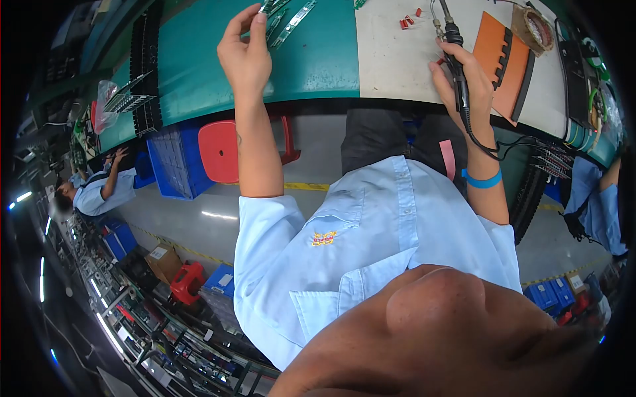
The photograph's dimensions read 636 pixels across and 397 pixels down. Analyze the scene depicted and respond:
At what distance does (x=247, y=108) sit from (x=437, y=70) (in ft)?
0.889

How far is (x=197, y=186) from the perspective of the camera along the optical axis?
1070 millimetres

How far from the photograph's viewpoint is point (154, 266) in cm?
171.3

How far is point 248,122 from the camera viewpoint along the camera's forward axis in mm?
258

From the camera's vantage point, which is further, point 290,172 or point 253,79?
point 290,172

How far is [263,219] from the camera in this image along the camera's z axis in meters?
0.320

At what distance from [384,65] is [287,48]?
0.522 ft

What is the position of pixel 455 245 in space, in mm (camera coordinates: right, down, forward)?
(190, 72, 242)

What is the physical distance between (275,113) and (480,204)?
101.8cm

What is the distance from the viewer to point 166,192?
3.594 feet

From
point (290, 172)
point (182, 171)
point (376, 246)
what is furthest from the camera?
point (290, 172)

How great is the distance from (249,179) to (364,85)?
243 millimetres

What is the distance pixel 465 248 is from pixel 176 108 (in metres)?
0.639

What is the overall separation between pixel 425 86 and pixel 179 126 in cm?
106.9

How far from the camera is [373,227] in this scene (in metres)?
0.295

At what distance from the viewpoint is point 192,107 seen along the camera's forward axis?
353 millimetres

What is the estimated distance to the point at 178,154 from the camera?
89.2 centimetres

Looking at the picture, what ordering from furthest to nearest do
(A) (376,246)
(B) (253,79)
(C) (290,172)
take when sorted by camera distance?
(C) (290,172) → (A) (376,246) → (B) (253,79)

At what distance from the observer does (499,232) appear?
251 mm

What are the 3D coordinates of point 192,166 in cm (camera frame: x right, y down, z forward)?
(-75.2, -16.9, 99.2)

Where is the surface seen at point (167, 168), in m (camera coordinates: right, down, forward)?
(-1.021, -0.182, 1.038)

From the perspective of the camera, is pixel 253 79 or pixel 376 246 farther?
pixel 376 246
